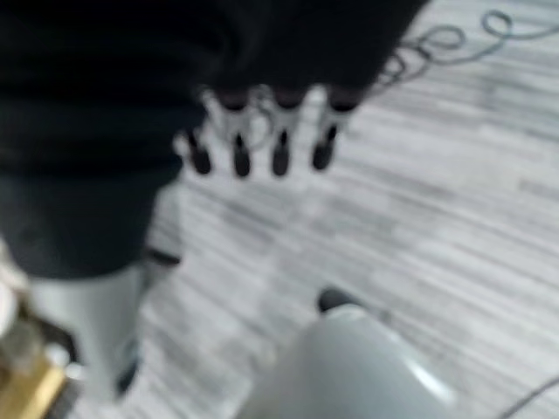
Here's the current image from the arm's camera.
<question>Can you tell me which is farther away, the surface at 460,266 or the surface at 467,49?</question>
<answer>the surface at 467,49</answer>
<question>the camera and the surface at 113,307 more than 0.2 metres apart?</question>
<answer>no</answer>
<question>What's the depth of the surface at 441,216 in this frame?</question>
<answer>0.589 metres</answer>
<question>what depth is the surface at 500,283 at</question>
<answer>0.518 metres</answer>
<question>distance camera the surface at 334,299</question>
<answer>0.574 metres</answer>
